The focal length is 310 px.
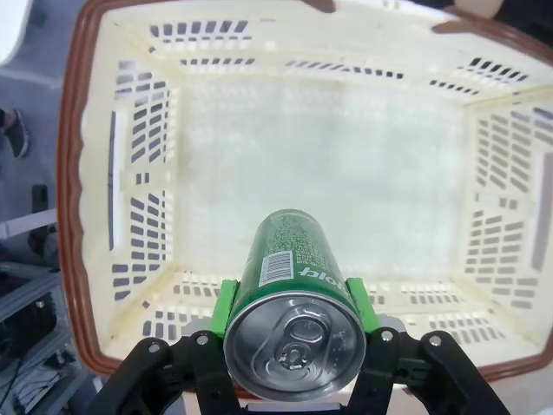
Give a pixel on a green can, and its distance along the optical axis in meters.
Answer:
[293, 323], 0.103 meters

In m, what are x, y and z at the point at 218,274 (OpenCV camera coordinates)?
(-0.069, 0.080, 0.366)

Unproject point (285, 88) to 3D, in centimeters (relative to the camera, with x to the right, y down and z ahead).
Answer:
(1.0, -13.5, 34.0)

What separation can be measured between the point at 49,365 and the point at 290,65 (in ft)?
5.469

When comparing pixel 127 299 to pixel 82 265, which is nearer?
pixel 82 265

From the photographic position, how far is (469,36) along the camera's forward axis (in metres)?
0.156

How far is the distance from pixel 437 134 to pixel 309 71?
0.175 meters

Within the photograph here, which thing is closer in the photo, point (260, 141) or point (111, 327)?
point (111, 327)

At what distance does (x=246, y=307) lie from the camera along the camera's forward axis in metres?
0.102

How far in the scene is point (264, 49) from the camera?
0.806 feet

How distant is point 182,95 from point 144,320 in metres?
0.248

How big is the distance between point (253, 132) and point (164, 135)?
9.9 cm

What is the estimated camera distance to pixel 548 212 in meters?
0.205

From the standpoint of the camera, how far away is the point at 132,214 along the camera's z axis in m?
0.246

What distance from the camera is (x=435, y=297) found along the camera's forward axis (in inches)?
12.57

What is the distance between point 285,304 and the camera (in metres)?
0.103

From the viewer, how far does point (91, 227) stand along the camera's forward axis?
17.9 cm

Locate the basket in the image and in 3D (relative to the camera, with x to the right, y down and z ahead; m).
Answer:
[64, 173], at (-0.122, -0.020, 0.153)

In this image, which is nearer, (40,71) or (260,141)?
(260,141)
